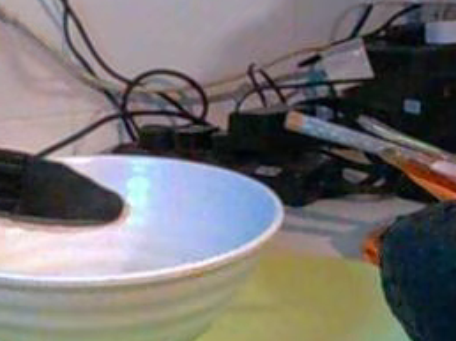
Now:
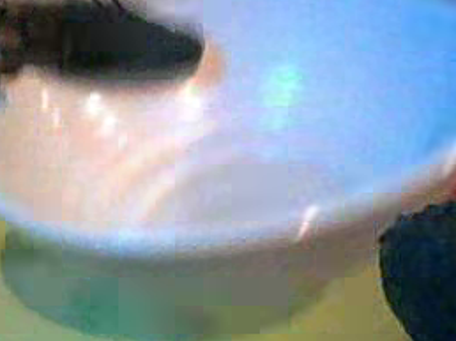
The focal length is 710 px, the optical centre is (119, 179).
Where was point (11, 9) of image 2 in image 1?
moved
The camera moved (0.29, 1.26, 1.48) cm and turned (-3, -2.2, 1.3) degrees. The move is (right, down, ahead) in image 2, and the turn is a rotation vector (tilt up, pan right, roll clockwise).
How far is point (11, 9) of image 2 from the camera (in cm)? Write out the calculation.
In image 1: it moved, so can't triangulate
Estimated depth ≈ 26.2 cm
